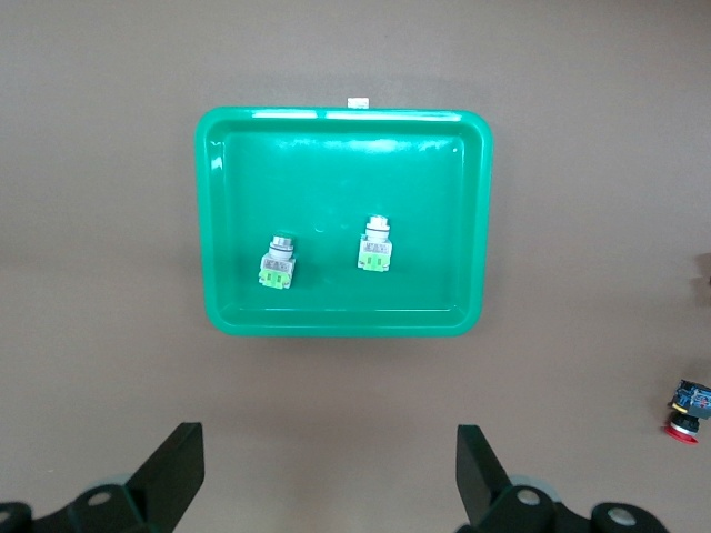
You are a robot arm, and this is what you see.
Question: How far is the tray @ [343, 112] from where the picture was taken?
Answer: The camera is 46.9 centimeters from the tray @ [343, 112].

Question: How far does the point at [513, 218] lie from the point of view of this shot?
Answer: Depth: 52.8 centimeters.

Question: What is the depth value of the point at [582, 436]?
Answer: Close to 59.7 centimeters.

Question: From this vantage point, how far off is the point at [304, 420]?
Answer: I'd say 58.0 centimeters.

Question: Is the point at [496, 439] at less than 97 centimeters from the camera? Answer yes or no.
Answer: yes

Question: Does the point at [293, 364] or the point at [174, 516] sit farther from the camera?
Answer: The point at [293, 364] is further away.

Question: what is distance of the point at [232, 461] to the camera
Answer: Roughly 59.1 centimeters from the viewpoint.

